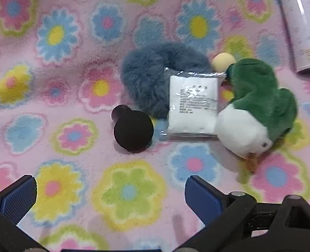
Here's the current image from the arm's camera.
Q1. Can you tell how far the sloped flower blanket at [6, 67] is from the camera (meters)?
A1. Roughly 0.293 m from the viewpoint.

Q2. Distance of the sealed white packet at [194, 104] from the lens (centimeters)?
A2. The camera is 24.1 cm from the sealed white packet at [194, 104].

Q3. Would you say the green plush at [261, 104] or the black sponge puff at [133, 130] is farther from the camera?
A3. My answer is the black sponge puff.

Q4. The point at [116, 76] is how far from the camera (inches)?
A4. Roughly 12.5 in.

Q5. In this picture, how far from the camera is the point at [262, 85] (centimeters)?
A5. 20.3 cm, roughly.

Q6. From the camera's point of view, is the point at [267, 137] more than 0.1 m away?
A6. yes

